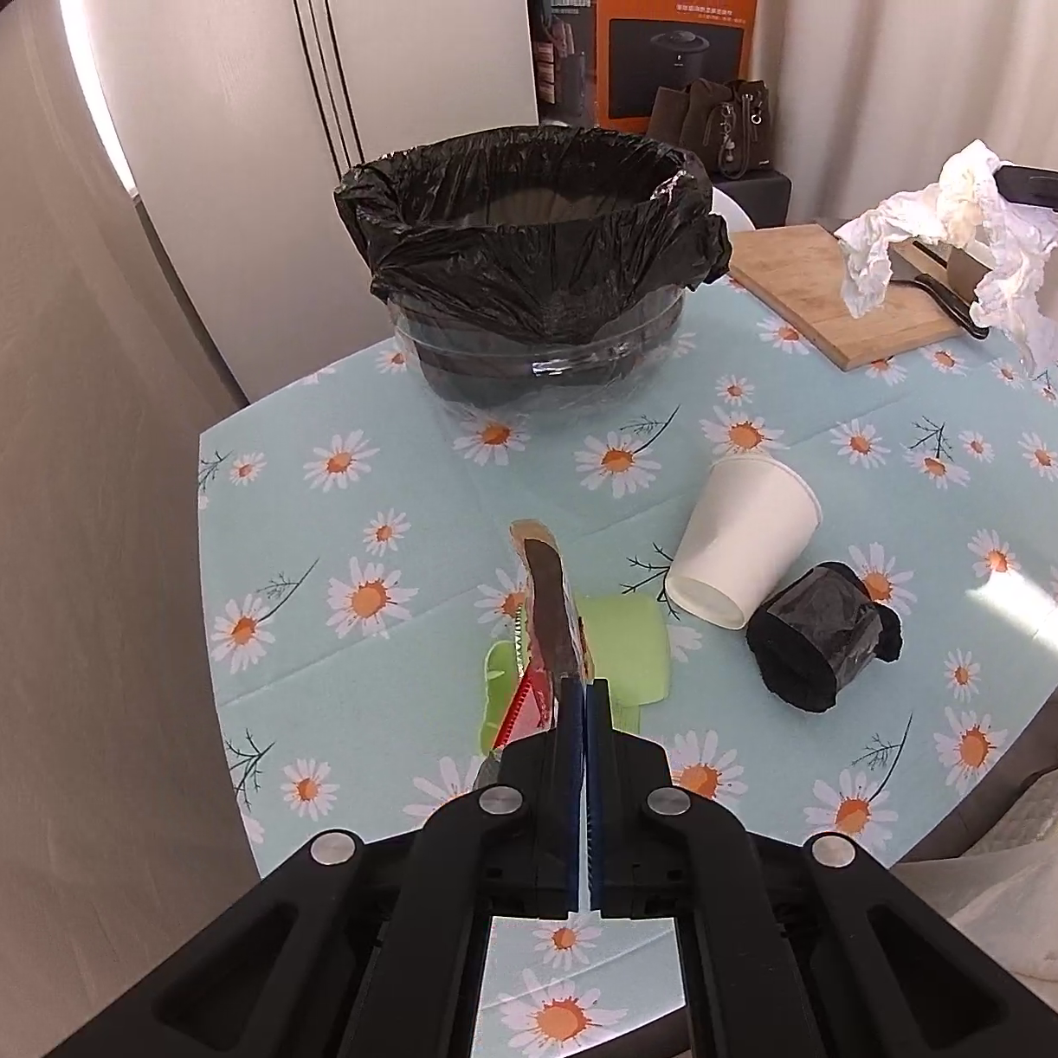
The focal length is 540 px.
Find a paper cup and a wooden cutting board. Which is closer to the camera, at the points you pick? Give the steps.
Paper cup: at (755, 518), depth ≈ 29.4 cm
Wooden cutting board: at (789, 267), depth ≈ 50.7 cm
Comparison: 29.4 < 50.7
Closer: paper cup
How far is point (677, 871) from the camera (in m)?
0.069
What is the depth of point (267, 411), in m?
0.448
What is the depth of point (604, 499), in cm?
37.4
